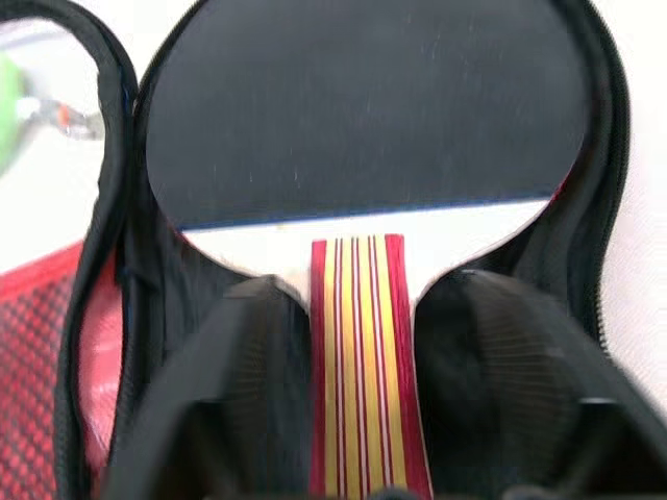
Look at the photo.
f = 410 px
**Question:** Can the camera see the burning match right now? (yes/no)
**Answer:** No.

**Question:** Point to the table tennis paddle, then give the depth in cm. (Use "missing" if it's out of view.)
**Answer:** column 365, row 115, 14.5 cm

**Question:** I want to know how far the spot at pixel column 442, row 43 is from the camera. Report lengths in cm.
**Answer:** 15.1 cm.

